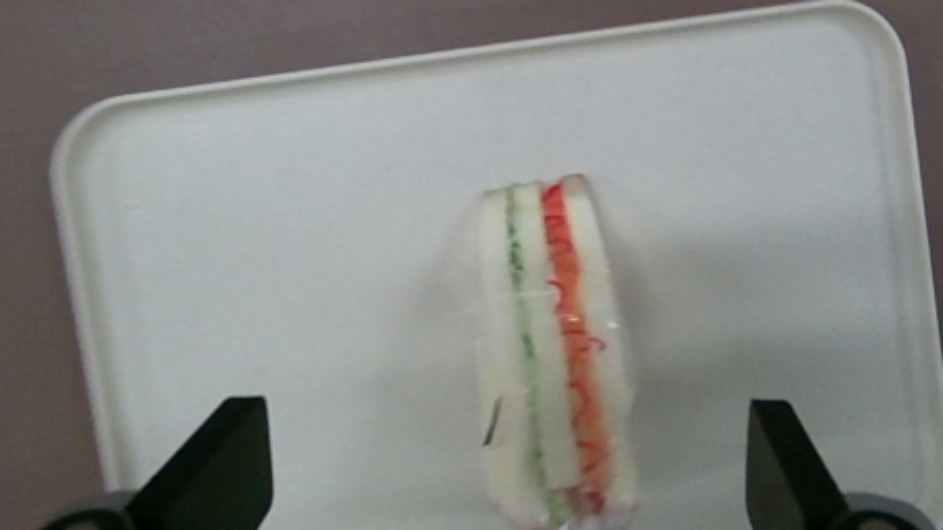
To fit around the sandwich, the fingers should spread 6 cm.
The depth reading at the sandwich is 31 cm.
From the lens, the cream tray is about 36 cm away.
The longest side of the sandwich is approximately 14 cm.
